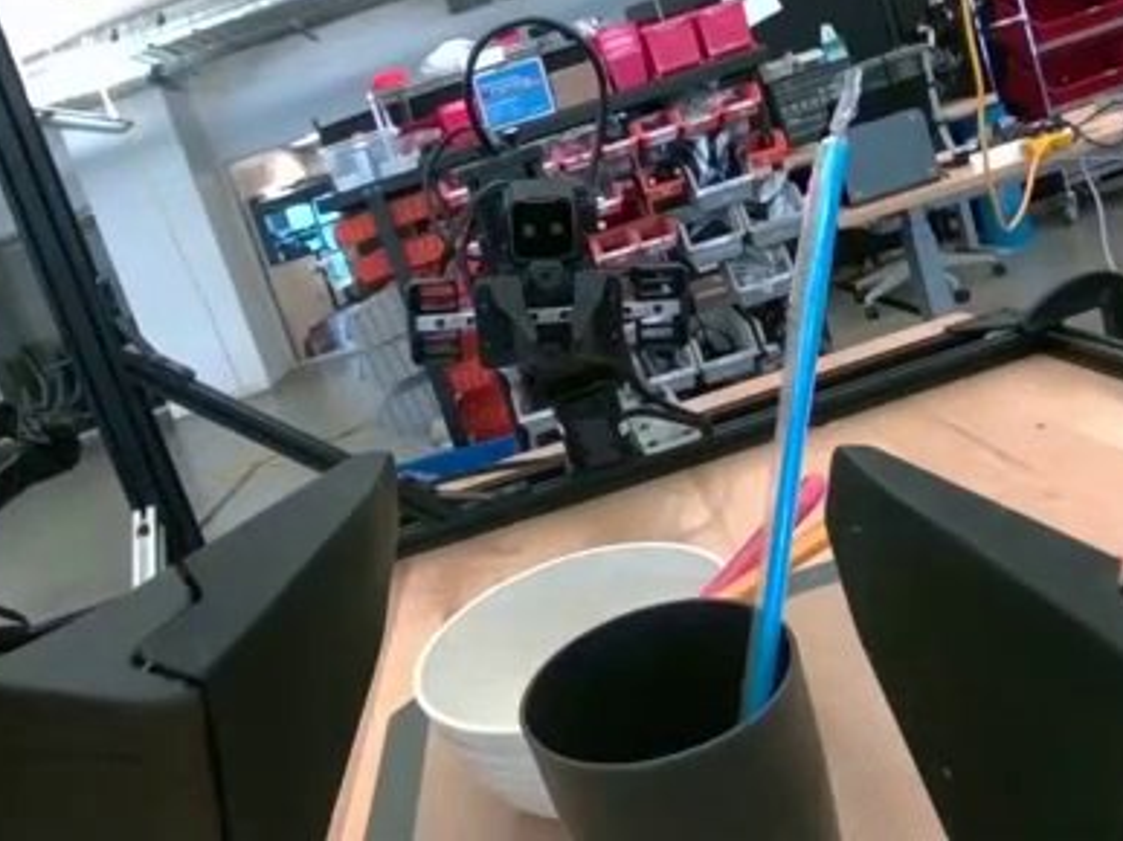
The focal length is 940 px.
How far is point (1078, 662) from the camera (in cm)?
6.5
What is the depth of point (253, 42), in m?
5.136
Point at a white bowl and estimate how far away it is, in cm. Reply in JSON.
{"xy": [576, 593], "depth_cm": 47.8}
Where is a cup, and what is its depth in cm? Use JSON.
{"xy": [665, 769], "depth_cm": 21.8}
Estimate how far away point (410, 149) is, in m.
2.843
